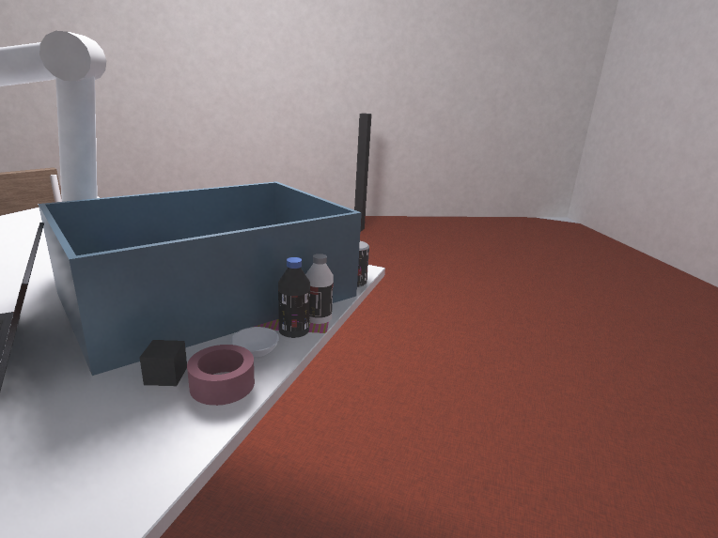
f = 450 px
> quick check: the spot at pixel 7,287 or the cube at pixel 163,362 closer to cam?
That would be the cube at pixel 163,362.
> Tell me the distance between the camera and the spot at pixel 160,215.
45.2 inches.
> What is the Euclidean distance between the bottle at pixel 320,290 and the bowl at pixel 257,340?
The distance is about 6.7 inches.
> Which sits closer to the camera, the spot at pixel 680,529 or the bottle at pixel 320,290, in this frame?
Closer: the bottle at pixel 320,290
> Checking: how far is the cube at pixel 163,362 from the spot at pixel 195,201?
My estimate is 22.4 inches.
> From where the camera is, is the bowl at pixel 257,340 the more distant one compared to the spot at pixel 351,330?
No.
> farther from camera: the spot at pixel 321,298 or the spot at pixel 195,201?
The spot at pixel 195,201, by depth.
